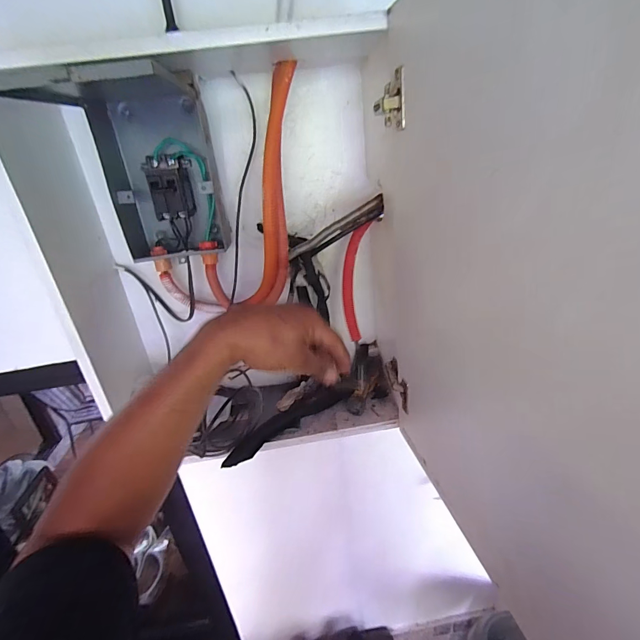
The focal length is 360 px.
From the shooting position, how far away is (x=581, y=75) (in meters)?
0.326

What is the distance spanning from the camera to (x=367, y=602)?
120.6cm

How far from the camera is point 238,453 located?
0.623m

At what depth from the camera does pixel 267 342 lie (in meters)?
0.347

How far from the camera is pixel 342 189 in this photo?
0.659 m

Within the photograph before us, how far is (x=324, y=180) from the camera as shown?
2.139 feet

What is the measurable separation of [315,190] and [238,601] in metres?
1.329

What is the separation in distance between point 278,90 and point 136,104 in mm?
234

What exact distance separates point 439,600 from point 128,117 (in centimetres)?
155.3

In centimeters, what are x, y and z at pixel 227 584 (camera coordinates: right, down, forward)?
(-31.0, 88.7, 120.6)

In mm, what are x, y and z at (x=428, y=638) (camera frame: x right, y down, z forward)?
(396, 1157, 1308)

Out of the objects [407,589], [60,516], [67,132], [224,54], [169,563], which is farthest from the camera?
[169,563]

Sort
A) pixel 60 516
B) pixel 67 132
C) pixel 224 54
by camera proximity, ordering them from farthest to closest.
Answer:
pixel 67 132 → pixel 224 54 → pixel 60 516

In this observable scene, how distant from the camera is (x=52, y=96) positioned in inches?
17.16

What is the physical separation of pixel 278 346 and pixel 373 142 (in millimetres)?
449

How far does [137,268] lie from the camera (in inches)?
25.83

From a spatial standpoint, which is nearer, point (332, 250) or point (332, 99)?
point (332, 99)

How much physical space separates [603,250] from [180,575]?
175.2 centimetres

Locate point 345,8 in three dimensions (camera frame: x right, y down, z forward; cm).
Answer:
(3.7, -44.6, 51.4)

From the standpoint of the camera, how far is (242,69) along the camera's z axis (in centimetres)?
58.1

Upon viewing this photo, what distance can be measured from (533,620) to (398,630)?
3.819 feet

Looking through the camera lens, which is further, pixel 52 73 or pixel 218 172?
pixel 218 172

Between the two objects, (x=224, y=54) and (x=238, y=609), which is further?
(x=238, y=609)
